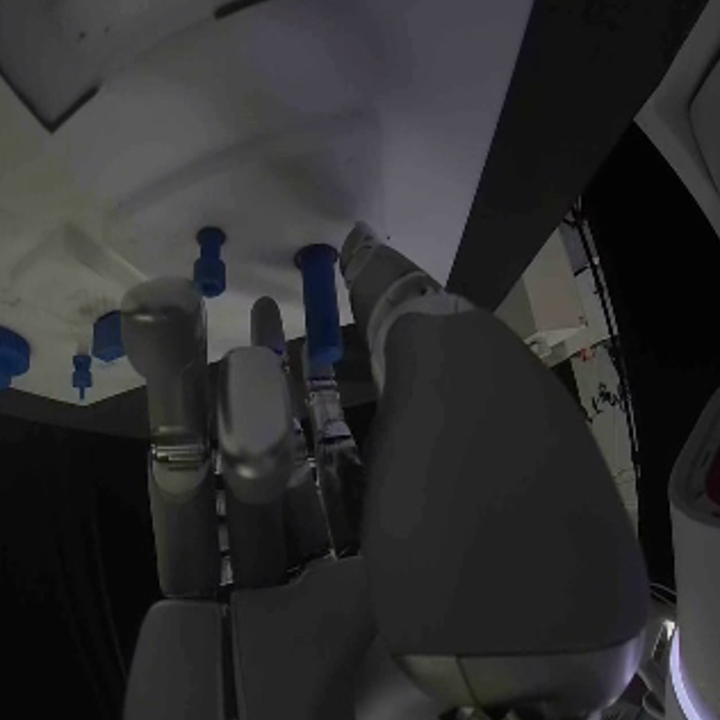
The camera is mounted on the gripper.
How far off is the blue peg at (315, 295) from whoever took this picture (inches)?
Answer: ~5.2 inches
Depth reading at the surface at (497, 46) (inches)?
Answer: ~2.7 inches
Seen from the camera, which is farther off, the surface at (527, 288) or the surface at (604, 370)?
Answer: the surface at (604, 370)
